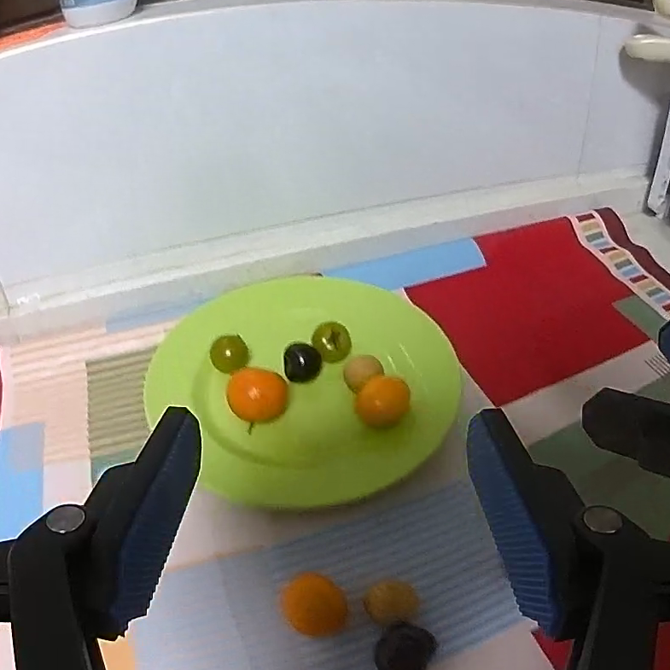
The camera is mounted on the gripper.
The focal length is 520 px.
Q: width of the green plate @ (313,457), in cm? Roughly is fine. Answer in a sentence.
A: The real width of the green plate @ (313,457) is roughly 21 cm.
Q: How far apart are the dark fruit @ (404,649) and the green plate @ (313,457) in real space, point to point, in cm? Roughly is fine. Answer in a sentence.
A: The direct distance between the dark fruit @ (404,649) and the green plate @ (313,457) works out to 14 cm.
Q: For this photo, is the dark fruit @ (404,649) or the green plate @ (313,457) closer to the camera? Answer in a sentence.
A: Of the dark fruit @ (404,649) and the green plate @ (313,457), nearest the camera position is the dark fruit.
